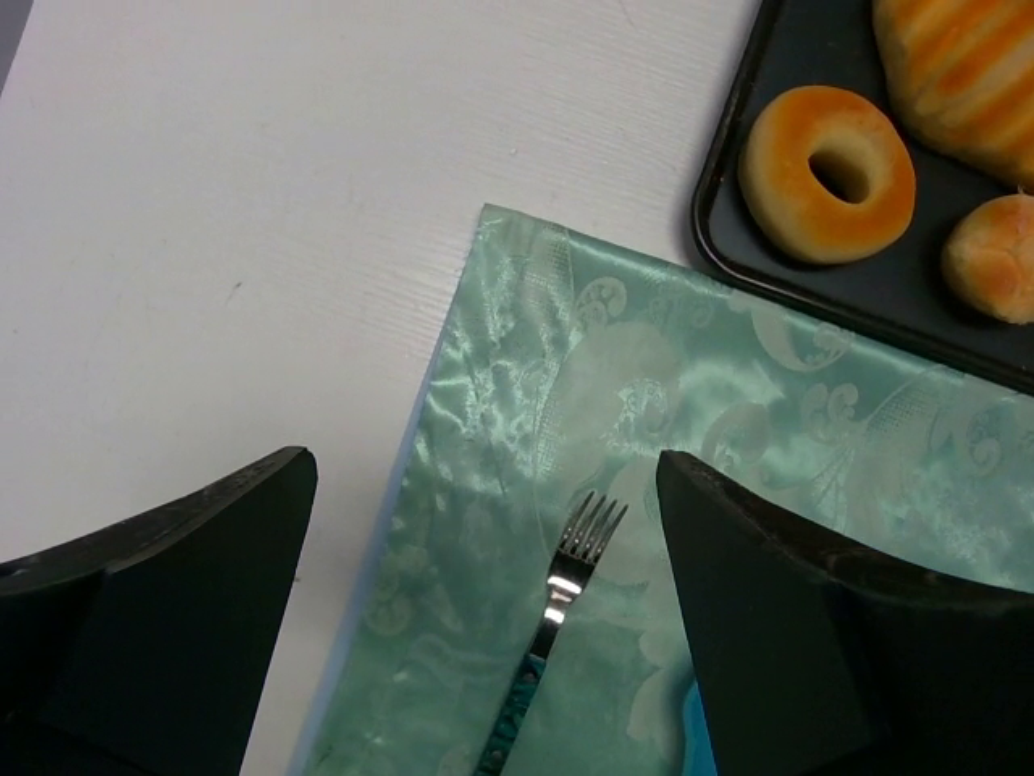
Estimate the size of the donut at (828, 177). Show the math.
Physical size ≈ 9.7 cm
Opposite edges: (784, 92), (866, 256)
Apparent size = √((866 - 784)² + (256 - 92)²) = 183 px
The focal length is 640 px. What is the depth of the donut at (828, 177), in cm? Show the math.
Distance from the camera = focal length × physical size / apparent size = 640 × 9.7 / 183 = 33.9 cm
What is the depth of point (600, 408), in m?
0.356
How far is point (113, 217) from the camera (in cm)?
36.4
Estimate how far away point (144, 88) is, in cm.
36.6
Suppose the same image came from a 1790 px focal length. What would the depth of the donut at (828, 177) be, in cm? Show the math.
Distance from the camera = focal length × physical size / apparent size = 1790 × 9.7 / 183 = 94.9 cm
